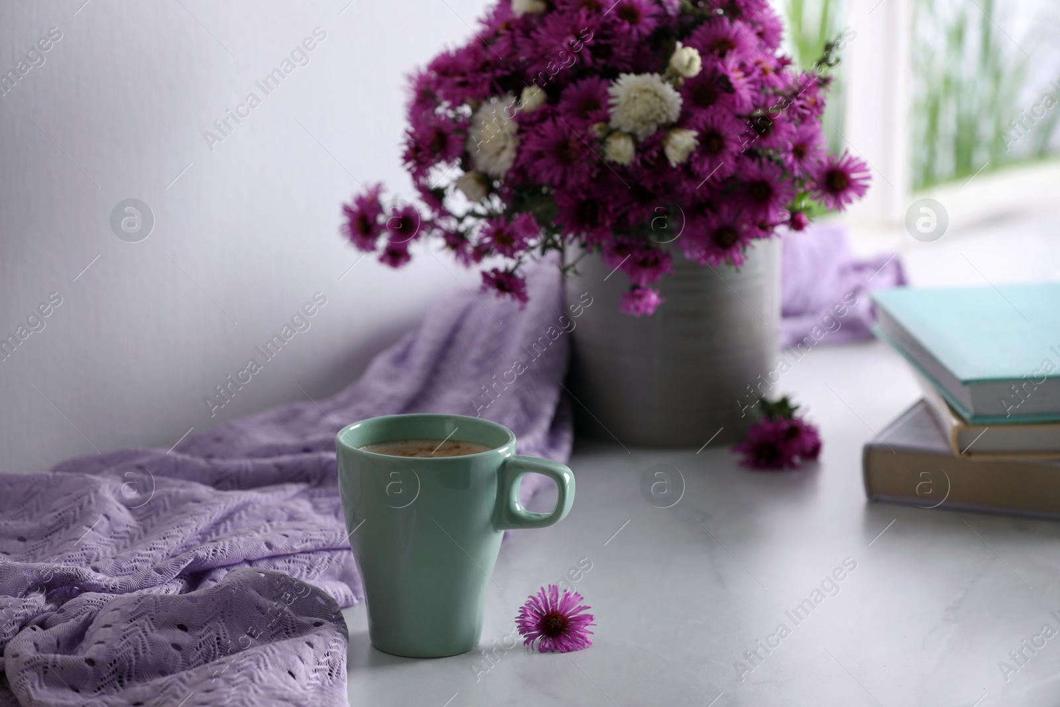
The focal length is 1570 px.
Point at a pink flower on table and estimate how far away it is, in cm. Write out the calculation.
Position in the image: (779, 439)
Opposite edges: (733, 450), (816, 429)
Size in pixels = √((816 - 733)² + (450 - 429)²) = 86 px
True size ≈ 5.6 cm
Depth = focal length · true size / size in pixels = 1570 · 5.6 / 86 = 102.2 cm
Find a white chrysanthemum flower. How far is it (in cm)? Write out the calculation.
Position in the image: (494, 136)
Opposite edges: (490, 175), (497, 97)
Size in pixels = √((497 - 490)² + (175 - 97)²) = 78 px
True size ≈ 4.7 cm
Depth = focal length · true size / size in pixels = 1570 · 4.7 / 78 = 94.6 cm
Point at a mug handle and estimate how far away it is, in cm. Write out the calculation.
Position in the image: (511, 493)
Opposite edges: (496, 511), (572, 474)
Size in pixels = √((572 - 496)² + (511 - 474)²) = 85 px
True size ≈ 4.2 cm
Depth = focal length · true size / size in pixels = 1570 · 4.2 / 85 = 77.6 cm
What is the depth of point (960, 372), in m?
0.92
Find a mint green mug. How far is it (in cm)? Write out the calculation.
Position in the image: (434, 526)
Opposite edges: (406, 655), (457, 415)
Size in pixels = √((457 - 406)² + (655 - 415)²) = 245 px
True size ≈ 12.0 cm
Depth = focal length · true size / size in pixels = 1570 · 12.0 / 245 = 76.9 cm
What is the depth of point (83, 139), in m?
0.95
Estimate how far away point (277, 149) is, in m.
1.07
